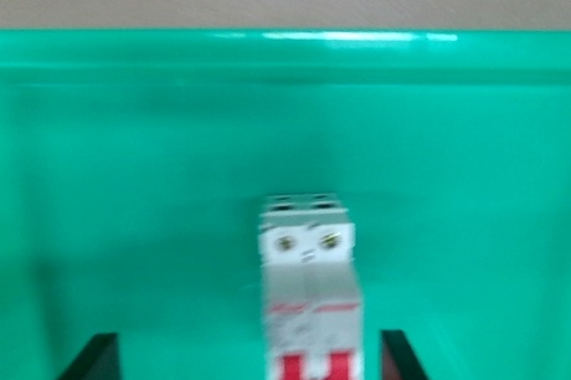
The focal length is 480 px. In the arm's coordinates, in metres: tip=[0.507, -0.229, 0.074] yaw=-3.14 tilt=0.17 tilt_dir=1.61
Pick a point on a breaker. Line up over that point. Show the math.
Breaker: at (309, 297)
Going straight down, the gripper lands at: (256, 245)
Error right in the picture ~ 0.022 m
Error up in the picture ~ 0.008 m (as if seen from straight overhead; perspective puts the point's pixel below the landing spot)
Picture right, in the arm's axes = (cos(yaw), sin(yaw)) = (cos(-3.14), sin(-3.14)) = (-1.000, -0.002)
Picture up, in the arm's axes = (-sin(yaw), cos(yaw)) = (0.002, -1.000)
Move = error right * picture right + error up * picture up = 0.022 * (-1.000, -0.002) + 0.008 * (0.002, -1.000) = (-0.022, -0.008) m
Target = tip + move = (0.507, -0.229) + (-0.022, -0.008) = (0.485, -0.237) m
Distance to move = sqrt((-0.022)**2 + (-0.008)**2) = 0.023 m
Lined up before the move (within 0.02 m)? 0.023 >= 0.02, so no
